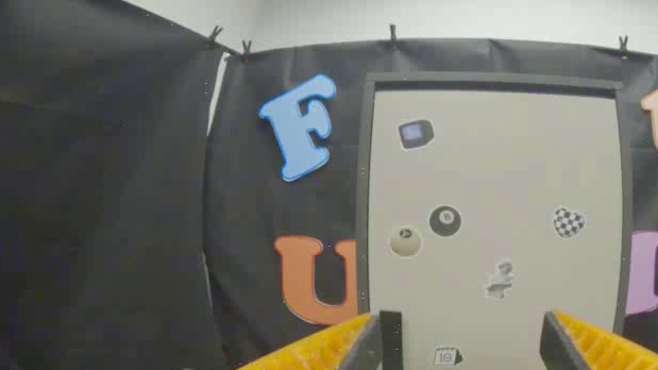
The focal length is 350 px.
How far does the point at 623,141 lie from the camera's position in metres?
0.330

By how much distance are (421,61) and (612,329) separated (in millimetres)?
1034

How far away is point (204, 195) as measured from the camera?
117.9cm

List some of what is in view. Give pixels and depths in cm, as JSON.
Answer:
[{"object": "short dark handle", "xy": [391, 348], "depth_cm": 42.1}, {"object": "shoe cabinet", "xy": [494, 274], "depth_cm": 38.1}]

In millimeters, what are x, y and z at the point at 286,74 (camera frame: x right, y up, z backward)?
(-175, 437, -1187)

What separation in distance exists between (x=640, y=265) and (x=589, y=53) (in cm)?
84.0

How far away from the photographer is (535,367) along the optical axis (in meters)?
0.341

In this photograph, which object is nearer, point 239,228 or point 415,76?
point 415,76

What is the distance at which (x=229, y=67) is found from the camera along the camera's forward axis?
4.228ft

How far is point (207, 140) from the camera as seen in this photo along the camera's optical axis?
1.223 m

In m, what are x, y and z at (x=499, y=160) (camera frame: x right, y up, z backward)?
(0.210, 0.038, -0.398)

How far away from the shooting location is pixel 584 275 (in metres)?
0.333

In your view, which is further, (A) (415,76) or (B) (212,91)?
(B) (212,91)

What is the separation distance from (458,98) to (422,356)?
40.5 cm

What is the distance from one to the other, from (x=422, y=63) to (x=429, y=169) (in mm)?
783

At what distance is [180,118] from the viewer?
1.115 m

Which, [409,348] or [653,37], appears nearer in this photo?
[409,348]

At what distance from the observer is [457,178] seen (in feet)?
1.366
